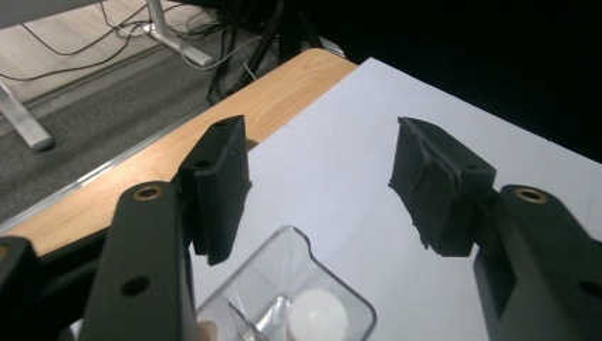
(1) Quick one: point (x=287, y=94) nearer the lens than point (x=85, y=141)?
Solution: yes
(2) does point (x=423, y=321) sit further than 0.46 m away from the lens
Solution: no
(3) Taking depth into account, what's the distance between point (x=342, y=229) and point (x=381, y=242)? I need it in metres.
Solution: About 0.034 m, straight-line.
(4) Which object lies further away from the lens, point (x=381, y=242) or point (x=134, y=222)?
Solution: Point (x=381, y=242).
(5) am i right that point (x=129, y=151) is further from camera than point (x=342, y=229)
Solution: yes
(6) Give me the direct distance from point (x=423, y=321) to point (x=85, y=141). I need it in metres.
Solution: About 1.307 m.
